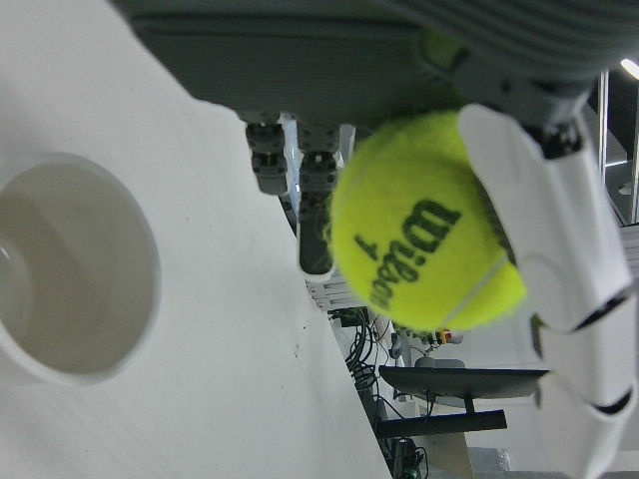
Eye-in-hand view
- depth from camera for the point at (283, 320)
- 59.6 centimetres
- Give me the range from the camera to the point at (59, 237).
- 24.6 centimetres
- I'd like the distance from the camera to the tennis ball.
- 10.1 centimetres
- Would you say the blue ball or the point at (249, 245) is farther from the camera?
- I can't tell, because I don't see any blue ball.
